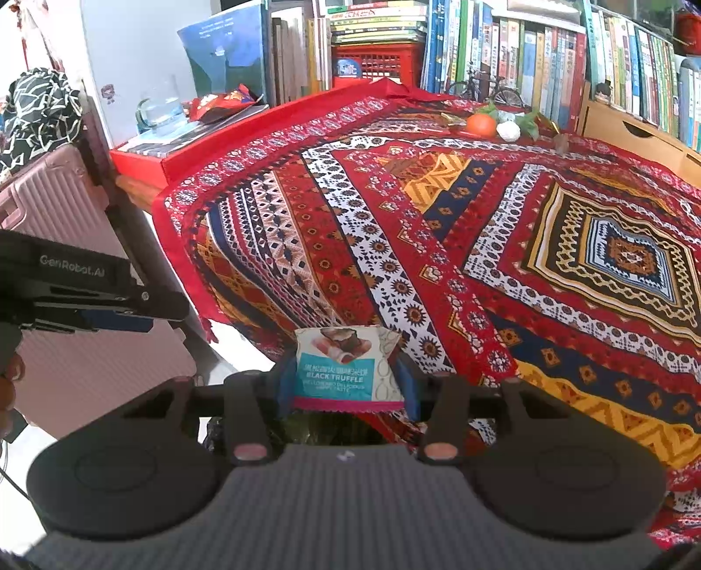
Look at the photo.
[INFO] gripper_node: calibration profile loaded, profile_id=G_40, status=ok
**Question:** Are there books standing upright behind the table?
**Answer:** Yes, several rows of them.

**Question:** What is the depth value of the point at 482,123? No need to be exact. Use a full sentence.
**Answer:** The estimated depth of the point at 482,123 from the camera is 0.46 metres.

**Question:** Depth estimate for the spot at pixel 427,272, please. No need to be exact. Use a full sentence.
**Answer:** The photo places the spot at pixel 427,272 at a depth of 0.24 metres.

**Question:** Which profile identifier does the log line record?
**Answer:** The log line records the profile identifier G_40.

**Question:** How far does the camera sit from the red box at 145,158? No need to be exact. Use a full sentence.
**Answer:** The photo places the red box at 145,158 at a depth of 0.39 metres.

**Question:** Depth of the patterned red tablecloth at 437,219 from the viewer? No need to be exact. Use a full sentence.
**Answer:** The patterned red tablecloth at 437,219 lies at roughly 0.29 metres from the camera.

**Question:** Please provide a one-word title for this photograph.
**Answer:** Grasp

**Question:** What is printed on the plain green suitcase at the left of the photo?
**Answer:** The suitcase at the left is pink rather than green, and no printing is evident on it.

